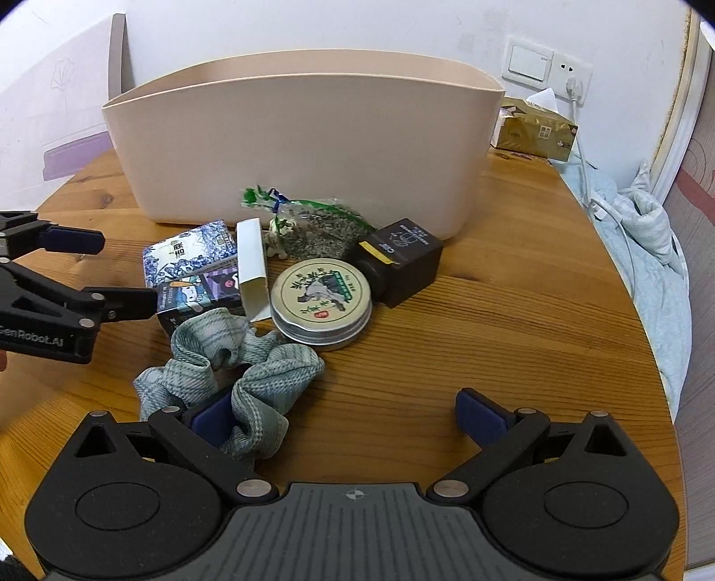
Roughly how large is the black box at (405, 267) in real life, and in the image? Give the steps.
True span ~ 4.5 cm
Opposite edges: (377, 230), (422, 290)
Apparent span = sqrt((422 - 377)**2 + (290 - 230)**2) = 75 px
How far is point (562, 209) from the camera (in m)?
0.30
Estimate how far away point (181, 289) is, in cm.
17.0
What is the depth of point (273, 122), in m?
0.16
